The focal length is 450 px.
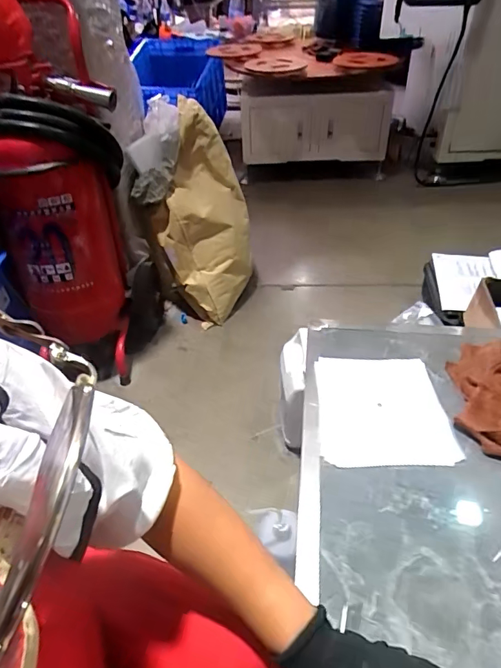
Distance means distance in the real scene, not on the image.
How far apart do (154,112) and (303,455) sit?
3.476 ft

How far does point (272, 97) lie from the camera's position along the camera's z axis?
198.0 cm

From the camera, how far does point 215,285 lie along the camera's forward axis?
141.1 cm

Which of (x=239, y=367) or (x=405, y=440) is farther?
(x=239, y=367)

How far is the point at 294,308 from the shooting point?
1.534 m

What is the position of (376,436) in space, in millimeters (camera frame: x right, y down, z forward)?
(177, 144, 637)

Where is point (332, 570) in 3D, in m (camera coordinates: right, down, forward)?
(0.093, 0.267, 0.513)

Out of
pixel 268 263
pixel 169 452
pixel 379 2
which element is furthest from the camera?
pixel 379 2

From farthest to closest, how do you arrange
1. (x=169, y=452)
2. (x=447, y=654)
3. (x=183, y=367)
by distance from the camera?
(x=183, y=367)
(x=447, y=654)
(x=169, y=452)

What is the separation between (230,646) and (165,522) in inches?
5.30

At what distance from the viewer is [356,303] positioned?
160.0 centimetres

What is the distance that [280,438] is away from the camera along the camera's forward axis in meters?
1.136

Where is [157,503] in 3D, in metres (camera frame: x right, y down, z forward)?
(-0.080, 0.145, 0.388)

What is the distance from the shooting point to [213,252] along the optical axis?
4.577 ft

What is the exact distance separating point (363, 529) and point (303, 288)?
3.739ft

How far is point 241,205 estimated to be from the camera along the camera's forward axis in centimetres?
141.9

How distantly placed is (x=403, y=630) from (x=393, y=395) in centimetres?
30.9

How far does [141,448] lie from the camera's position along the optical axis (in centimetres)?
39.9

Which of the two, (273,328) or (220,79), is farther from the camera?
(220,79)

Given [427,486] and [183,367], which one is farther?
[183,367]

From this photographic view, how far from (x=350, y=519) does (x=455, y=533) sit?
0.122 metres

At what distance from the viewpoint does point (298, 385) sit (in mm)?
980

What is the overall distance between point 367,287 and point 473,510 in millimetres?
1130
